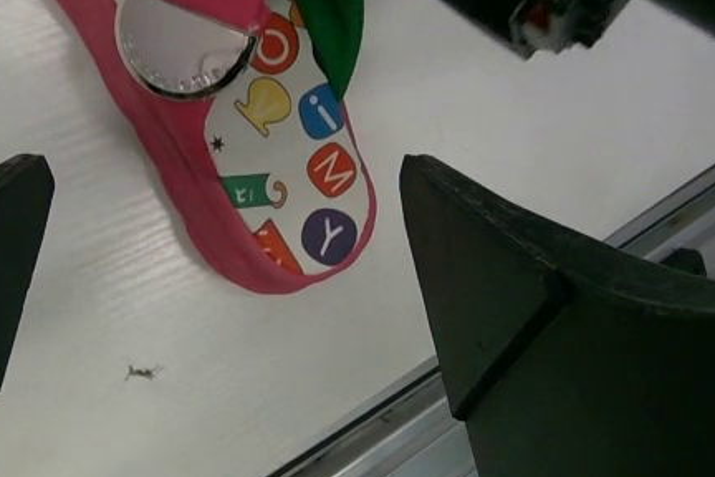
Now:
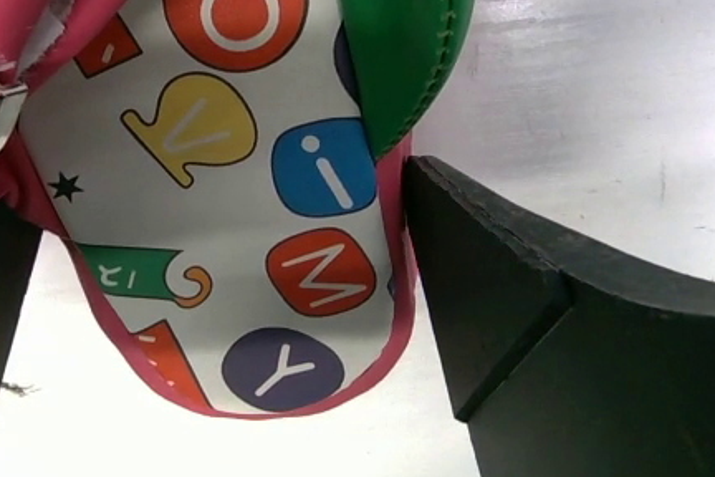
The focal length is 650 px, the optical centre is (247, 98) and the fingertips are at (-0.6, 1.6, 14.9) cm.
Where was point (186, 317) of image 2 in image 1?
[279, 214]
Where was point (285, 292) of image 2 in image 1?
[319, 186]
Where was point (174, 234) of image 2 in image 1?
[265, 164]
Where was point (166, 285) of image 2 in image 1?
[266, 196]
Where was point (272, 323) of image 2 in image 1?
[317, 207]
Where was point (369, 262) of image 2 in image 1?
[350, 157]
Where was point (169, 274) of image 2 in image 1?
[267, 188]
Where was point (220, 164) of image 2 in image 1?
[278, 120]
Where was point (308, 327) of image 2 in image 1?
[334, 204]
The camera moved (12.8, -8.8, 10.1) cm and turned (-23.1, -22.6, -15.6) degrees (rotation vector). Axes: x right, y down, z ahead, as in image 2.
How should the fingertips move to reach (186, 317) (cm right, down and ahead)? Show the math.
Match in image 1: (279, 214)
Lens distortion: small
Corrected for the turn = (279, 214) rotated by (23.1, 22.6, 15.6) degrees = (558, -10)
Disparity in x = 558 − 186 = 372 px
Pixels from centre = 558 − 247 = 311 px
Depth = (focal length × move right − pixels from centre × move ahead) / disparity = (650 × 12.8 − 311 × 10.1) / 372 = (8320 − 3141.1) / 372 = 5178.9 / 372 = 13.9 cm
Right of the camera = (x − centre x) × depth / focal length = (186 − 247) × 13.9 / 650 = -1.3 cm
Down from the camera = (y − centre y) × depth / focal length = (317 − 98) × 13.9 / 650 = 4.7 cm
Offset = (right, down, depth) − fingertips = (-1.3, 4.7, 13.9) − (-0.6, 1.6, 14.9) = (-0.7, 3.1, -1.0) cm
Between the fingers? maybe
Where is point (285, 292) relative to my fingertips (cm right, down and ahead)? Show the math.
Match in image 1: (319, 186)
Lens distortion: small
Corrected for the turn = (319, 186) rotated by (23.1, 22.6, 15.6) degrees = (618, -28)
Disparity in x = 618 − 285 = 333 px
Pixels from centre = 618 − 247 = 371 px
Depth = (focal length × move right − pixels from centre × move ahead) / disparity = (650 × 12.8 − 371 × 10.1) / 333 = (8320 − 3747.1) / 333 = 4572.9 / 333 = 13.7 cm
Right of the camera = (x − centre x) × depth / focal length = (285 − 247) × 13.7 / 650 = 0.8 cm
Down from the camera = (y − centre y) × depth / focal length = (292 − 98) × 13.7 / 650 = 4.1 cm
Offset = (right, down, depth) − fingertips = (0.8, 4.1, 13.7) − (-0.6, 1.6, 14.9) = (1.4, 2.5, -1.2) cm
Between the fingers? maybe
